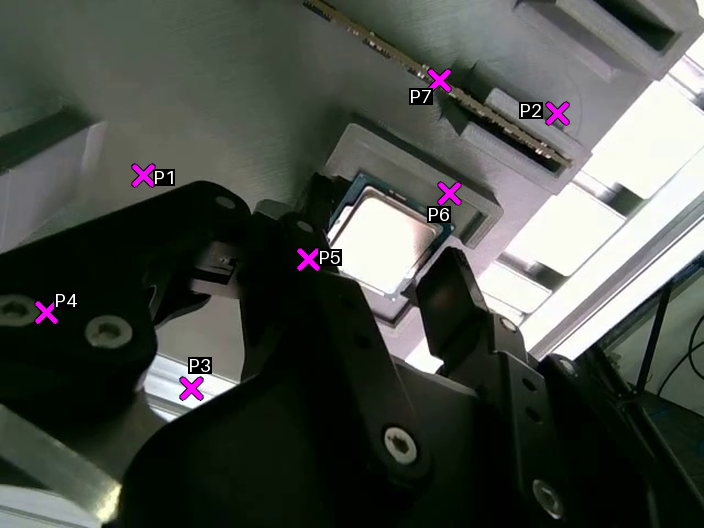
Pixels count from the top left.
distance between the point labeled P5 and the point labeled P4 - 0.052 meters.
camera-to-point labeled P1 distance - 0.148 meters.
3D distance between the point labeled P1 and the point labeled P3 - 0.119 meters.
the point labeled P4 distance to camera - 0.064 meters.
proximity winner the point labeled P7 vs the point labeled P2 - The point labeled P7.
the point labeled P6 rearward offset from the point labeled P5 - 0.037 meters.
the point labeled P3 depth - 0.220 meters.
